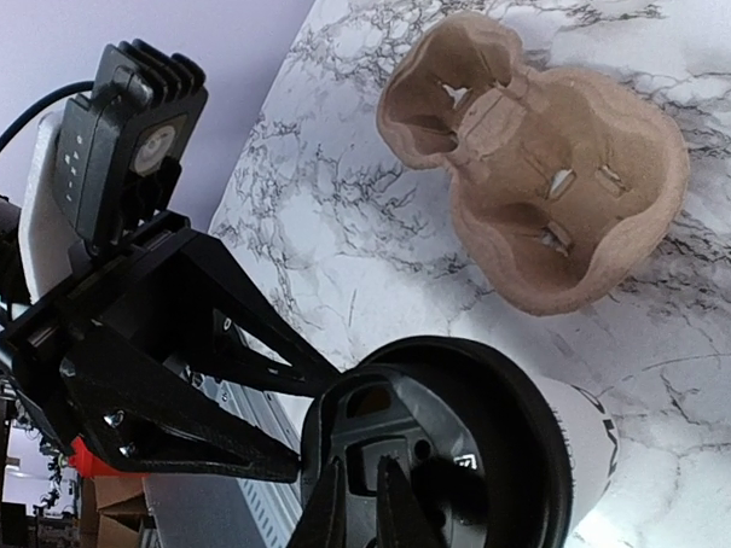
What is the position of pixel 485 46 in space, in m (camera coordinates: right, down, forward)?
(0.072, -0.136, 0.218)

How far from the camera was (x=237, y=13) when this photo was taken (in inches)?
21.61

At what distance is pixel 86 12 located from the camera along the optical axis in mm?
434

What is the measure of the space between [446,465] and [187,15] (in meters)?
0.68

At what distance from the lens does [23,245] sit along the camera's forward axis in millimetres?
102

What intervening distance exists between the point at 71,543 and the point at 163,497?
111.08 inches

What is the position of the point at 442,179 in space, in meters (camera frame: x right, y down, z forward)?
(0.052, -0.064, 0.275)

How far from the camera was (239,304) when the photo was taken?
14.9 cm

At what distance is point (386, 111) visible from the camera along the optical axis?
0.27 meters

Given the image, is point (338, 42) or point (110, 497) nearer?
point (338, 42)

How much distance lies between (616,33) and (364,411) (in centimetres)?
24.5

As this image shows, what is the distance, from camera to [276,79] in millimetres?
592

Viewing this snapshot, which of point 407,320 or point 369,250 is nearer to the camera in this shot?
point 407,320

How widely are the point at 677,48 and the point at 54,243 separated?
29.4cm

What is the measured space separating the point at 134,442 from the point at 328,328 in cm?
21.8

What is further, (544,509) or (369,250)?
(369,250)

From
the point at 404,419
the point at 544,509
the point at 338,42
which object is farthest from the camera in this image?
the point at 338,42

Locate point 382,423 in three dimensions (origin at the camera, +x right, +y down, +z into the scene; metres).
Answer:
(0.004, 0.038, 0.102)

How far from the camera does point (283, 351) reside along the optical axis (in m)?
0.15

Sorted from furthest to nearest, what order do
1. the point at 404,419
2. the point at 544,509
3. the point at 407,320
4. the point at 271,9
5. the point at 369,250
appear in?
1. the point at 271,9
2. the point at 369,250
3. the point at 407,320
4. the point at 404,419
5. the point at 544,509

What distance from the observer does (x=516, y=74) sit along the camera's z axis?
0.638ft

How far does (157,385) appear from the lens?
0.11 metres

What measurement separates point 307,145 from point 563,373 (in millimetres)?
360
